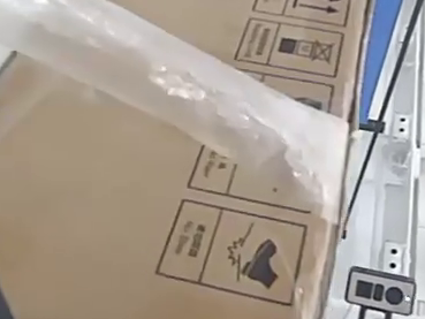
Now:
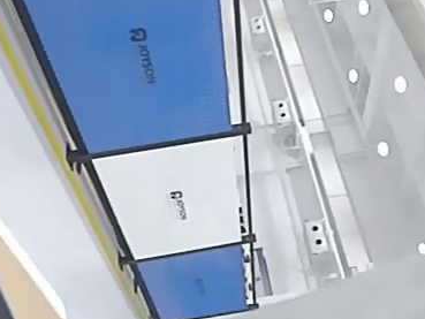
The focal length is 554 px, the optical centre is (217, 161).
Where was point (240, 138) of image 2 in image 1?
[369, 135]
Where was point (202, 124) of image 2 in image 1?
hidden
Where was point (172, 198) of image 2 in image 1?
hidden
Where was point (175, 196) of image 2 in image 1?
hidden
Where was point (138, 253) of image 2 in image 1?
hidden
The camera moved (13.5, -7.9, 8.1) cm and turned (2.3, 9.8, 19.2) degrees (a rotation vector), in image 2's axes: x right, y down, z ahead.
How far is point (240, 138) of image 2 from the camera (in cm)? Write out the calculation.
Match in image 1: (369, 135)
Lens distortion: small
With the camera's turn undone = (369, 135) rotated by (-2.3, -9.8, -19.2) degrees = (260, 126)
Shift in x = 260 − 240 = 20 px
Pixels from centre = 260 − 217 = 43 px
Depth = (focal length × move right − pixels from centre × move ahead) / shift = (554 × 13.5 − 43 × 8.1) / 20 = (7479 − 348.3) / 20 = 7130.7 / 20 = 356.5 cm
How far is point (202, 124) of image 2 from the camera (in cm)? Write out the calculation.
Match in image 1: hidden, so can't triangulate
Depth by eye ≈ 341.9 cm
